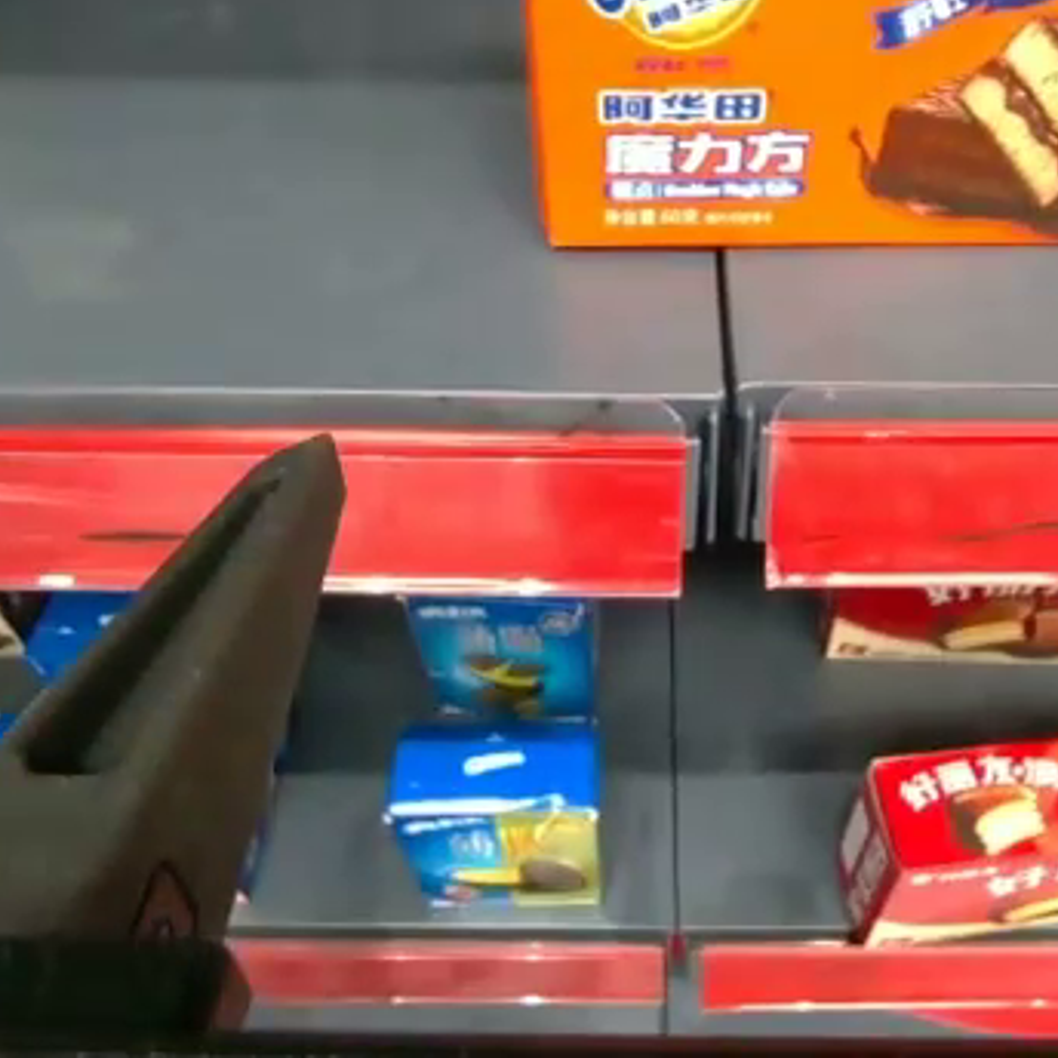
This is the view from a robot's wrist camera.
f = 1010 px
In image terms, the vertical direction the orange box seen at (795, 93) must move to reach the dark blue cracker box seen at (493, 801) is down.
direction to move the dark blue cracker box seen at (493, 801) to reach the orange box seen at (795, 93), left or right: right
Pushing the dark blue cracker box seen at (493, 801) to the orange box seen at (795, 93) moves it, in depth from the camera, closer
